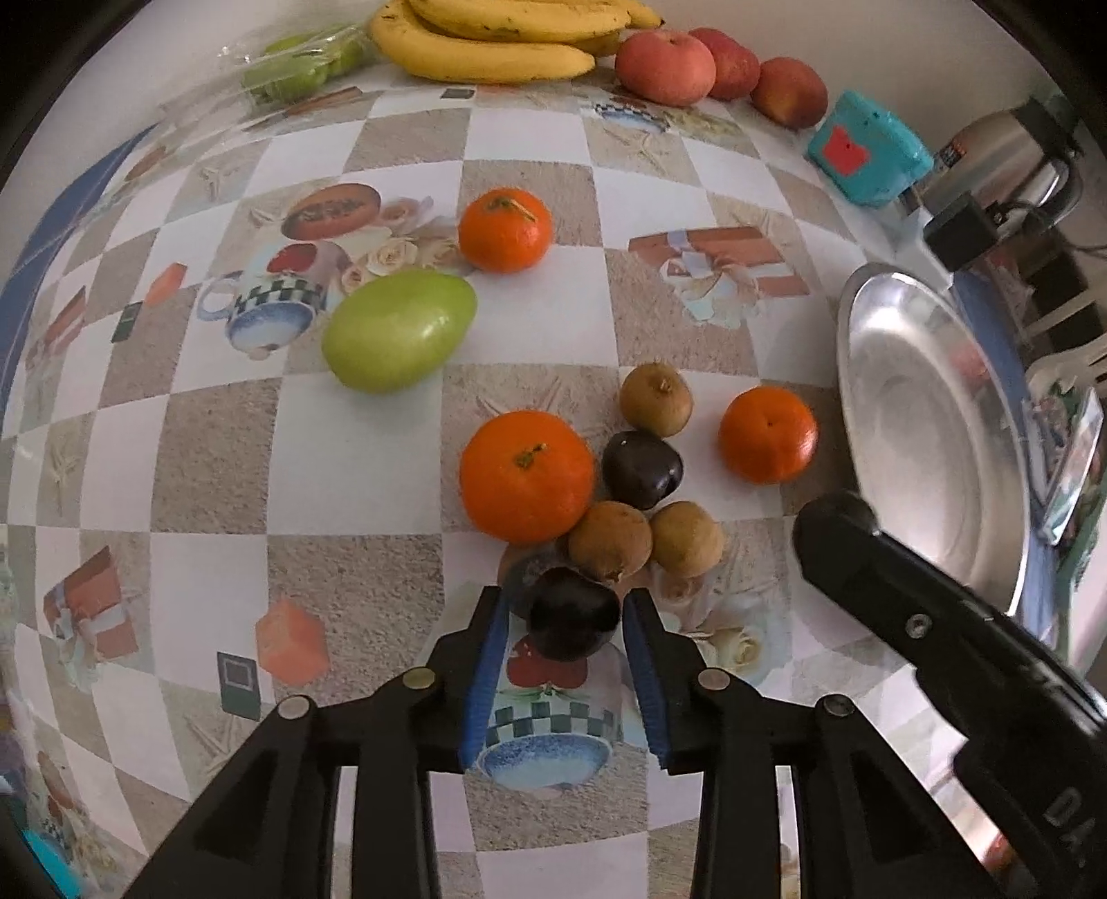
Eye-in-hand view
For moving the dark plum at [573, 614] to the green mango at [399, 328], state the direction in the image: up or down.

up

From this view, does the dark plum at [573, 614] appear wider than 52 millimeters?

No

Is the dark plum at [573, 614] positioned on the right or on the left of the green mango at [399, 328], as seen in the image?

right

